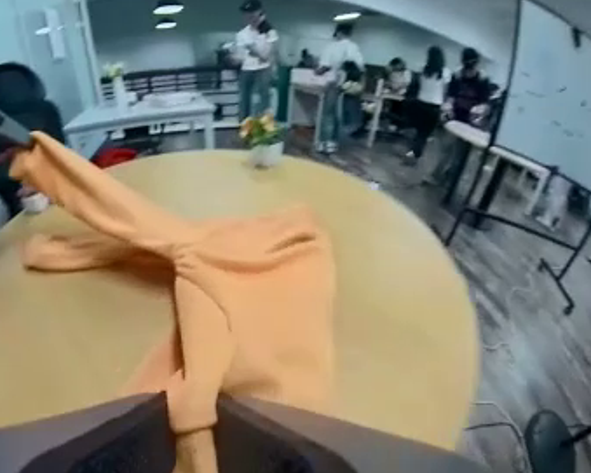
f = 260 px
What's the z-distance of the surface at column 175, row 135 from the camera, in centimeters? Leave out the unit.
336.8
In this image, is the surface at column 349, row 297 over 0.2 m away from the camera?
yep
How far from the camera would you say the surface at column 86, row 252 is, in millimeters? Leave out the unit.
323
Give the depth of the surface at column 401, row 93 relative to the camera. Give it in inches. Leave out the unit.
174.1
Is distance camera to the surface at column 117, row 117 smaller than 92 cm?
nope
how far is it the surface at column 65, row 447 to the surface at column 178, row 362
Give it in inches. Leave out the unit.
8.8
